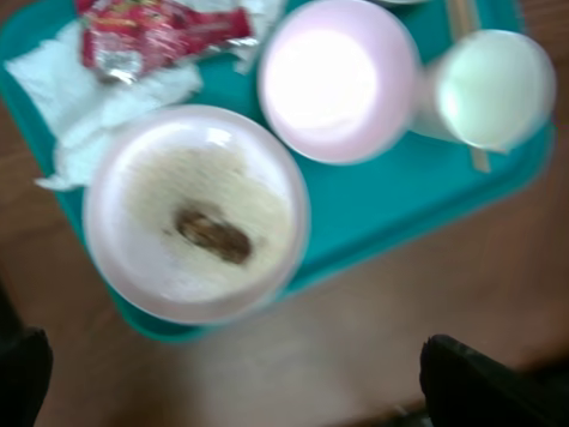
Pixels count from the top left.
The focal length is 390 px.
Q1. If the red snack wrapper were slid sideways to the nearer side edge of the photo, which edge would it reach, left or right?
A1. left

Q2. For the teal tray at (371, 212) to come early in a sideways sweep across the picture, which side should the sweep start on, right or left?
A2. right

